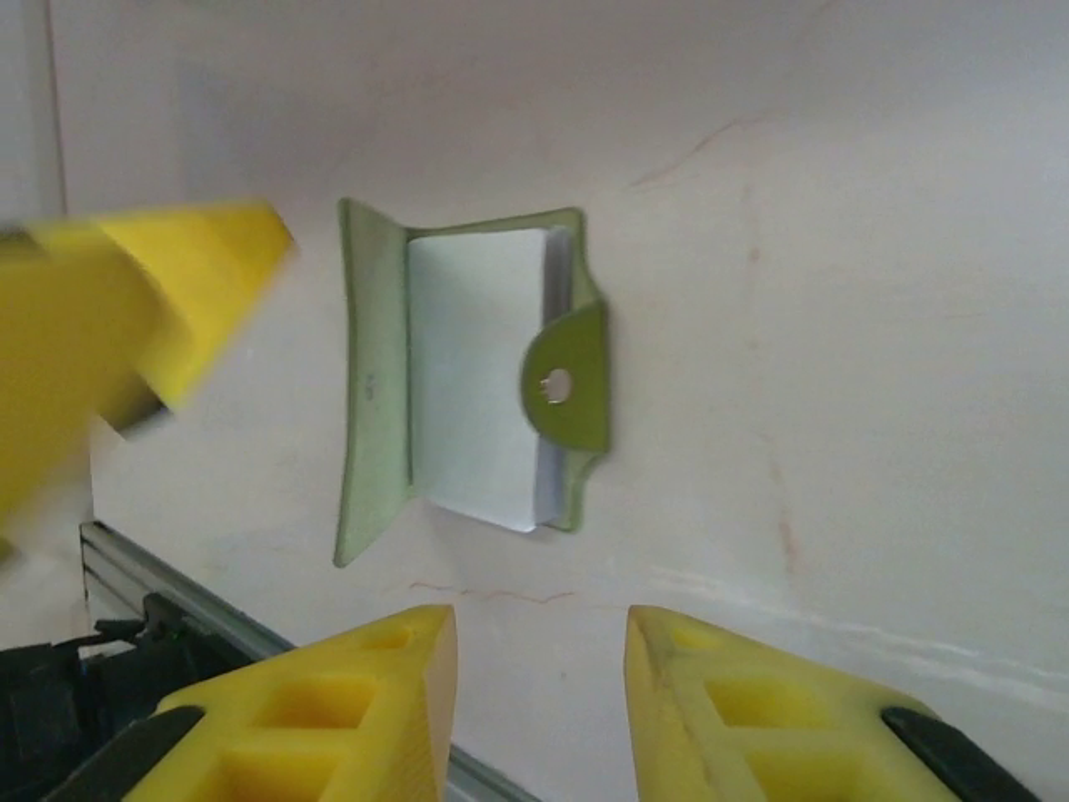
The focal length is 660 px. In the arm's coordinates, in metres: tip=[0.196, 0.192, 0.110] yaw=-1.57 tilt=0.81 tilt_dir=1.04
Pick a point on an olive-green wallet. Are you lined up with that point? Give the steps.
Olive-green wallet: pixel (373, 401)
Where the gripper would land, going straight down: (801, 506)
Offset right in the picture ≈ -0.132 m
Offset up in the picture ≈ 0.021 m
Picture right, in the arm's axes = (cos(yaw), sin(yaw)) = (cos(-1.57), sin(-1.57)) = (0.001, -1.000)
Picture up, in the arm's axes = (-sin(yaw), cos(yaw)) = (1.000, 0.001)
Move = offset right · picture right + offset up · picture up = -0.132 · (0.001, -1.000) + 0.021 · (1.000, 0.001) = (0.021, 0.132) m
Goal = tip + move = (0.196, 0.192) + (0.021, 0.132) = (0.217, 0.324) m
Distance to move = √(0.021² + 0.132²) = 0.134 m
Lined up (within 0.02 m)? 0.134 ≥ 0.02, so no
